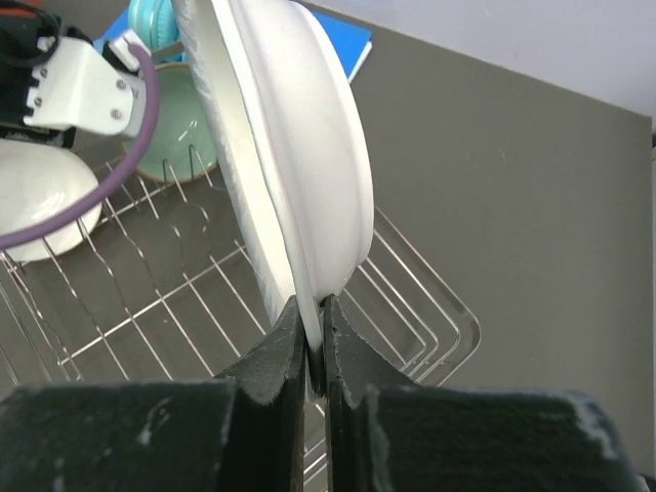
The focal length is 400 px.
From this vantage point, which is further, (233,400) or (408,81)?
(408,81)

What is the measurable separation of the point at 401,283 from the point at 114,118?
311 mm

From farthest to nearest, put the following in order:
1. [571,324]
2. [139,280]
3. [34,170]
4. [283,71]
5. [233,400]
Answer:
[571,324] → [139,280] → [34,170] → [283,71] → [233,400]

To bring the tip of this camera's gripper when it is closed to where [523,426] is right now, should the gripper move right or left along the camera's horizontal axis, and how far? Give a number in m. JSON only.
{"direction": "right", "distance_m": 0.020}

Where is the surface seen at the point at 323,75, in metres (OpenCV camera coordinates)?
(-0.001, -0.055, 0.126)

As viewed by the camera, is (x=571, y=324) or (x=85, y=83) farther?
(x=571, y=324)

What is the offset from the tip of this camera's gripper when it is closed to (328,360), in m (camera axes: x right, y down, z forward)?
(0.004, 0.005, -0.059)

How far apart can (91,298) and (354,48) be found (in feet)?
1.527

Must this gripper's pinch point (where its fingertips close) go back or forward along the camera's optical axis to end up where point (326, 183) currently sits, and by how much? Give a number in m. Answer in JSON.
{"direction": "back", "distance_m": 0.025}

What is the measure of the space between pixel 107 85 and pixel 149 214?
200 millimetres

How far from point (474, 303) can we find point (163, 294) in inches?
13.02

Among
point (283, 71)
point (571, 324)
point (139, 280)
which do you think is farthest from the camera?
point (571, 324)

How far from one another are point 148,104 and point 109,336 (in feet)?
0.769

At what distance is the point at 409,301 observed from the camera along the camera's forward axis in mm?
435

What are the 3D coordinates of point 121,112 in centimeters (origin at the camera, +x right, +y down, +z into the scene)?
(-14.0, -9.3, 26.9)

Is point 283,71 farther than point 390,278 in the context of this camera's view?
No

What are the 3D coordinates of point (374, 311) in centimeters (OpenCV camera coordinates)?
(5.0, 6.5, 42.6)

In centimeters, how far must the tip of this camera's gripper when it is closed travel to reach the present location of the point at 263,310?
27.4

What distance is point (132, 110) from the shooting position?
0.899ft

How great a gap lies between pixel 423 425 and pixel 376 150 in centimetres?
49.9

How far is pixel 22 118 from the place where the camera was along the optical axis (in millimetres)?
263

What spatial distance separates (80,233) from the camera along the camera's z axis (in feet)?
1.267

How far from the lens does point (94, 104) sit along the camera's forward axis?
0.259 metres

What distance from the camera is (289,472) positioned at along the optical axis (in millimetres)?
64

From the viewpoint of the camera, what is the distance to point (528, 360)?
42.3 cm

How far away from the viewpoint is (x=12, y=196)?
13.82 inches

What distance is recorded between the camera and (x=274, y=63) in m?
0.109
